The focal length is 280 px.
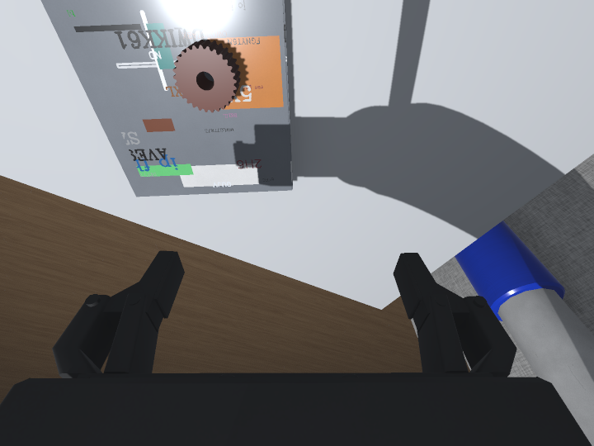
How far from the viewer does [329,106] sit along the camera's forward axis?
0.723 ft

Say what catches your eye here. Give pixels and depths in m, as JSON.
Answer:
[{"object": "book", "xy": [153, 110], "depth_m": 0.201}, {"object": "gear", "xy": [200, 83], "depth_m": 0.176}]

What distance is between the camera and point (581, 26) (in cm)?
19.1

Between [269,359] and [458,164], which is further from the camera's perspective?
[269,359]

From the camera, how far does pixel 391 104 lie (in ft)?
0.723

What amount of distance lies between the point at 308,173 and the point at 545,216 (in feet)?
1.335

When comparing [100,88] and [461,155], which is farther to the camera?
[461,155]

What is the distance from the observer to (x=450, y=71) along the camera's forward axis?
206 mm

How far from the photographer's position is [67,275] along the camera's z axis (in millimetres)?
1503

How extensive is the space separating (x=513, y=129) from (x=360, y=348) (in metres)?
2.190

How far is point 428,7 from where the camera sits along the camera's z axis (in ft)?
0.596

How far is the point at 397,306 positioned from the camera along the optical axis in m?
1.785

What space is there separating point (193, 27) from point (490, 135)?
23.9 centimetres

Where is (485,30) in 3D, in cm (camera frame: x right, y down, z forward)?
(12.7, -12.9, 19.1)

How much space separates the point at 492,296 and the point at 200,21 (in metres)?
0.436

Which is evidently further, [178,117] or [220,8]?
[178,117]

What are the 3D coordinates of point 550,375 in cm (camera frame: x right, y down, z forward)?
(26.8, 16.1, 30.0)

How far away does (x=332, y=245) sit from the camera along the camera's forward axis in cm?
32.0
